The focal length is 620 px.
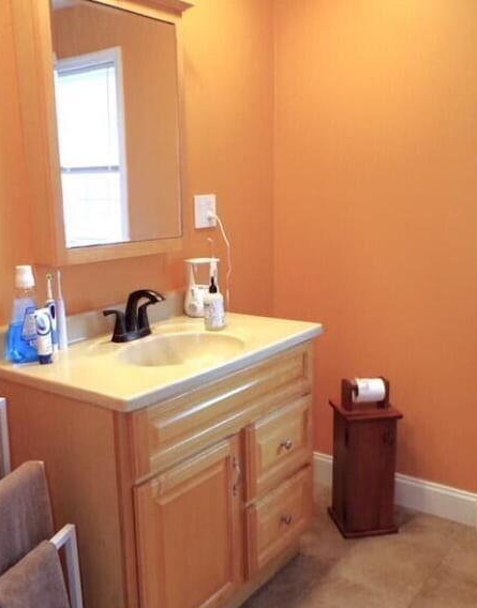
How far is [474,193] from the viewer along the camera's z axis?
224cm

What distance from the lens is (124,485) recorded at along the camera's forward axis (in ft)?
4.68

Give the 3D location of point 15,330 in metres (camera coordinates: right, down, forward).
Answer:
(-0.59, 0.07, 1.65)

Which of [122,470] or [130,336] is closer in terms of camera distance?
[122,470]

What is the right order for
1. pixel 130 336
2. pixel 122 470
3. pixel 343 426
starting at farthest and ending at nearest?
pixel 343 426
pixel 130 336
pixel 122 470

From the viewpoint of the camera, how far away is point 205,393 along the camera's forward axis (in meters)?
1.60

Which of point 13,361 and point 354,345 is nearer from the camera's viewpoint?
point 13,361

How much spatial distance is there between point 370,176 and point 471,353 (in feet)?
2.55

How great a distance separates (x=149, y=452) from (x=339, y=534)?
120 centimetres

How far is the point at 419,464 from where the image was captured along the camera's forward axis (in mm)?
2516

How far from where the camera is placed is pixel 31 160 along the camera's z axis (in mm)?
1696

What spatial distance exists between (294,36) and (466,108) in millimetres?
769

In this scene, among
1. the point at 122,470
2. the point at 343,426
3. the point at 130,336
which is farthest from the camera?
the point at 343,426

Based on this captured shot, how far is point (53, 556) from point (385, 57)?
2.01 m

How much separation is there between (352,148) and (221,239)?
2.05 ft

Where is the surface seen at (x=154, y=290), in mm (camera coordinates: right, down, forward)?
(-288, -45, 2156)

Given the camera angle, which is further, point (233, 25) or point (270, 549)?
point (233, 25)

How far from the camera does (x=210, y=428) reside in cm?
164

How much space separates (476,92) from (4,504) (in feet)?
6.42

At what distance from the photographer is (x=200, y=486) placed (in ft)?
5.36

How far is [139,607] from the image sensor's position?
58.9 inches

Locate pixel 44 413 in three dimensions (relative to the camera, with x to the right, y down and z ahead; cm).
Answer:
(-49, 28, 155)

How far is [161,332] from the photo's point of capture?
6.67 ft
